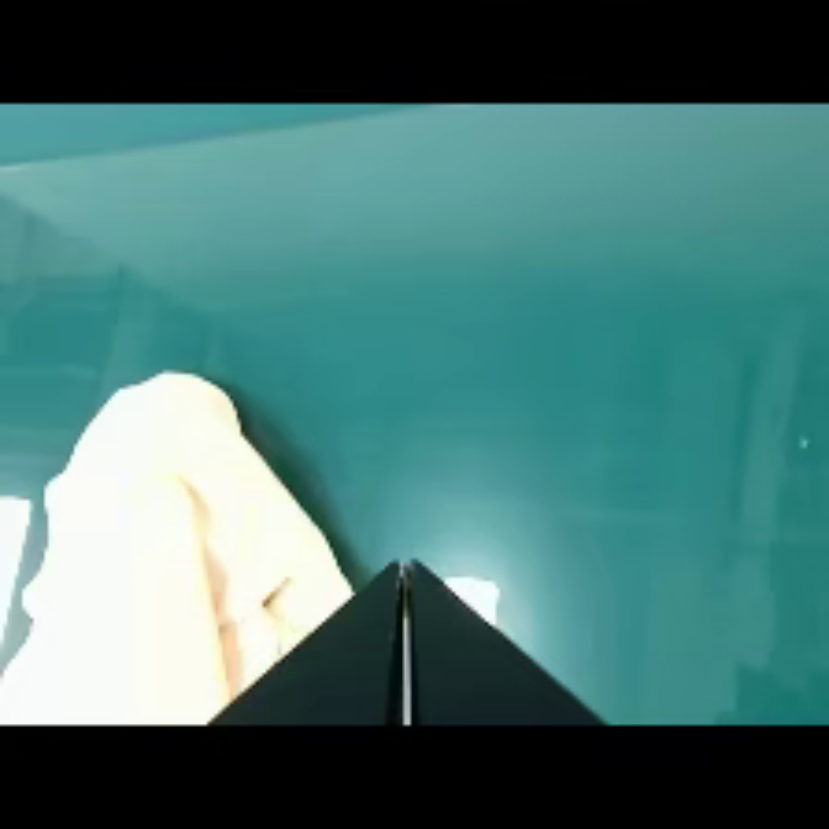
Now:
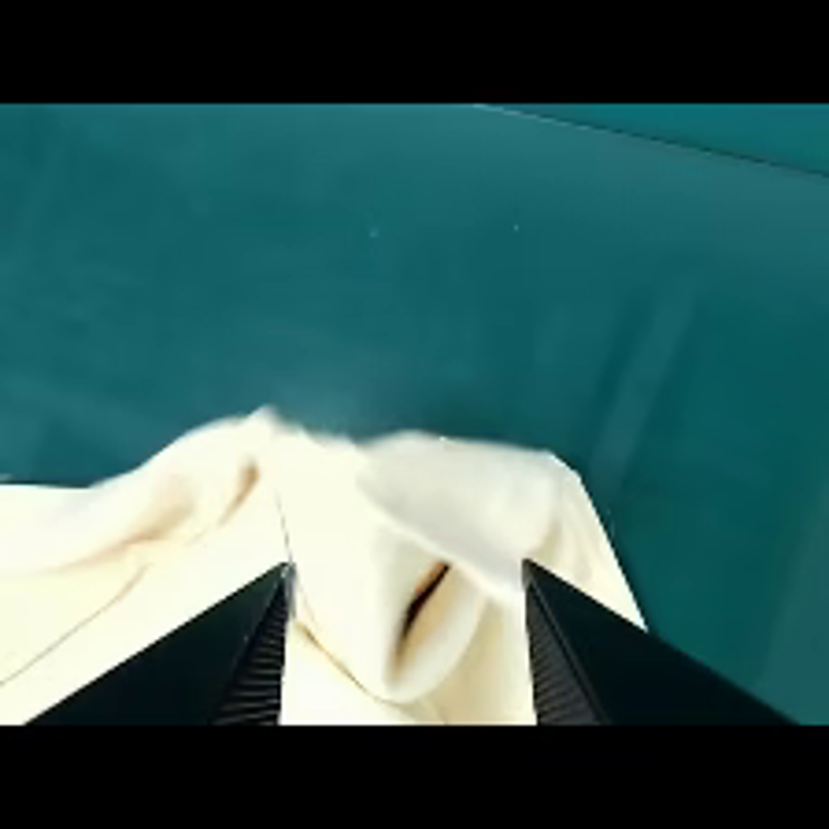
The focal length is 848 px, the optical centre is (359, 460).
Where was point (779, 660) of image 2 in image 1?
[712, 326]
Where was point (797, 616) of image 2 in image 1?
[718, 297]
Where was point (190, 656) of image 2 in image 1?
on the gripper
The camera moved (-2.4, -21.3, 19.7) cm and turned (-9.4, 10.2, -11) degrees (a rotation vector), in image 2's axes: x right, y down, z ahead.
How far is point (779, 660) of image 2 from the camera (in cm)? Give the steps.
In image 1: (712, 326)
Lens distortion: small
Corrected for the turn = (712, 326) rotated by (9.4, -10.2, 11) degrees = (586, 246)
Shift in y = 246 - 660 = -414 px
Pixels from centre = 246 - 460 = -214 px
Depth = (focal length * move down - pixels from centre * move ahead) / shift = (848 * (-21.3) - (-214) * 19.7) / (-414) = (-18062.4 - (-4215.8)) / (-414) = -13846.6 / (-414) = 33.4 cm
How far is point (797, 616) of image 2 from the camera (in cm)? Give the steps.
In image 1: (718, 297)
Lens distortion: small
Corrected for the turn = (718, 297) rotated by (9.4, -10.2, 11) degrees = (598, 219)
Shift in y = 219 - 616 = -397 px
Pixels from centre = 219 - 460 = -241 px
Depth = (focal length * move down - pixels from centre * move ahead) / shift = (848 * (-21.3) - (-241) * 19.7) / (-397) = (-18062.4 - (-4747.7)) / (-397) = -13314.7 / (-397) = 33.5 cm
